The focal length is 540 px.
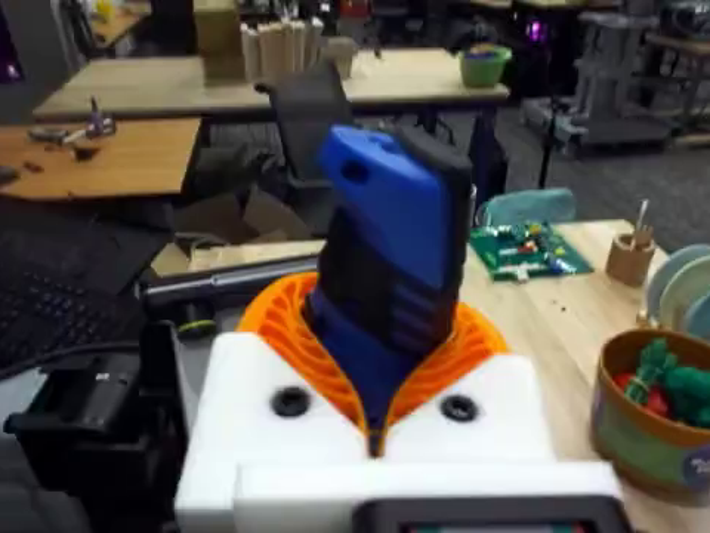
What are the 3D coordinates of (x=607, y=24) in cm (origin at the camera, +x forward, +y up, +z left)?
(367.7, 166.4, -173.1)

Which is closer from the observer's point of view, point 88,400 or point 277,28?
point 88,400

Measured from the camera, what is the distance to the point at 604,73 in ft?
12.493

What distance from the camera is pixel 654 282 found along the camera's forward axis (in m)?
0.669

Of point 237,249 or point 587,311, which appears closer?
point 587,311

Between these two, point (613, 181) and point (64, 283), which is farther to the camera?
point (613, 181)

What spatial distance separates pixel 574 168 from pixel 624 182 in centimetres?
33.8

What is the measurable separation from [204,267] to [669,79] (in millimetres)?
4506

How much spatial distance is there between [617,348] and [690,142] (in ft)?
13.474

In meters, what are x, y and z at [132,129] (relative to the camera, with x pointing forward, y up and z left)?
(1.753, 0.445, 0.721)

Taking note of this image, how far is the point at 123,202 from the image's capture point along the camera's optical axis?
4.409 feet

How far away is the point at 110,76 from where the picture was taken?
2.461 metres

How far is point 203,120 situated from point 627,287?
1.676m

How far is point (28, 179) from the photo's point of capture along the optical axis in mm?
1397

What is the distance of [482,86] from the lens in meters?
2.272

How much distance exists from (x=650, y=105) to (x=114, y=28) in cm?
424.3

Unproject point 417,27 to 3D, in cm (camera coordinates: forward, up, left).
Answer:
(491.5, 218.9, -57.5)

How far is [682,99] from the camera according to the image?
14.507ft

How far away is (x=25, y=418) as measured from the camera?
32.3 cm

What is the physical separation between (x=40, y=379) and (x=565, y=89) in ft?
16.328

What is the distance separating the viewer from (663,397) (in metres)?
0.525

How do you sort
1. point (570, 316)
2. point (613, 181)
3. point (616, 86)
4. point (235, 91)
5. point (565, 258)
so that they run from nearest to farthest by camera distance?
1. point (570, 316)
2. point (565, 258)
3. point (235, 91)
4. point (613, 181)
5. point (616, 86)

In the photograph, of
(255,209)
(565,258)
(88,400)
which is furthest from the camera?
(255,209)
